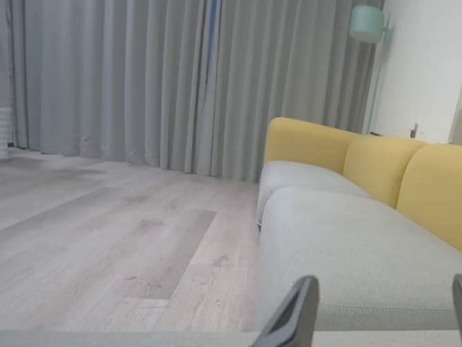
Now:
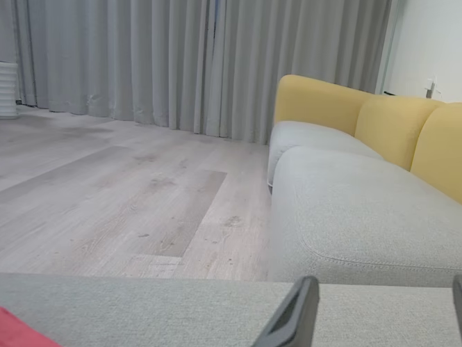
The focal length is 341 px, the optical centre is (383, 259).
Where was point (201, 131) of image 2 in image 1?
[191, 171]
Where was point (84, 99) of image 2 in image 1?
[76, 141]
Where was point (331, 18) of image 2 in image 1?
[319, 64]
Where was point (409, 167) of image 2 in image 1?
[395, 206]
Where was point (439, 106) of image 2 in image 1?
[422, 147]
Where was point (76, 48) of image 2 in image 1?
[70, 93]
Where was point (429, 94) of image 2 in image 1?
[412, 134]
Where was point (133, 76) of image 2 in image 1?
[127, 119]
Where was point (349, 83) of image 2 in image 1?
[337, 123]
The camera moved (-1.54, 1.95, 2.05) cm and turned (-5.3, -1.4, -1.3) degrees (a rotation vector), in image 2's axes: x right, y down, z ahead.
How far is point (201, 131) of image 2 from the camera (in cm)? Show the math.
In image 1: (191, 171)
Lens distortion: small
Corrected for the turn = (191, 171) rotated by (5.3, 1.4, 1.3) degrees = (199, 134)
Disparity in y = 134 - 131 = 3 px, too small to triangulate
Estimated depth: about 305.3 cm
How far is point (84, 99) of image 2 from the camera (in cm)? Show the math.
In image 1: (76, 141)
Lens distortion: too large to triangulate
Estimated depth: about 267.5 cm
